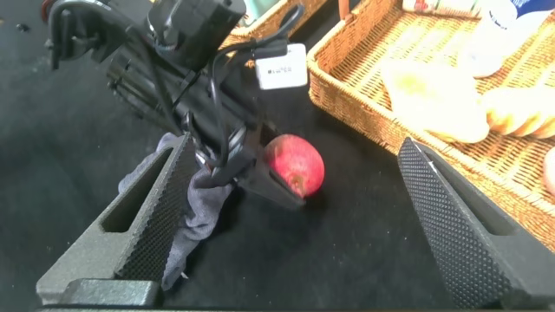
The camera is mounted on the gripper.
nearest pick (the surface at (490, 39), the surface at (542, 201)): the surface at (542, 201)
the surface at (106, 236)/the surface at (325, 136) closer to camera: the surface at (106, 236)
3D dist the surface at (490, 39) to the surface at (270, 154): 11.4 inches
the surface at (270, 154) range from camera: 11.1 inches
sensor-to-surface at (449, 83) distance: 11.8 inches
dist the surface at (325, 136) to the surface at (106, 236): 12.6 inches
